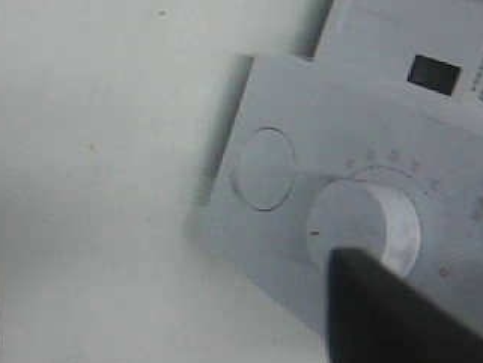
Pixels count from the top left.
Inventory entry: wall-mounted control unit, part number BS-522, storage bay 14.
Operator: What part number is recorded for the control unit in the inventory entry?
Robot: BS-522
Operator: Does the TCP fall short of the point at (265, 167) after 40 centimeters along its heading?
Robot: No.
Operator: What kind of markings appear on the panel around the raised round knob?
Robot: A curved scale of small, faint markings runs partway around the knob.
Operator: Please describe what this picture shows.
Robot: The picture shows a pale grey control panel with a round dial and a flat circular outline, set against a plain light surface, with a blurred dark object at the bottom edge.
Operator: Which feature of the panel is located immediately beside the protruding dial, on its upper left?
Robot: A flat circular outline
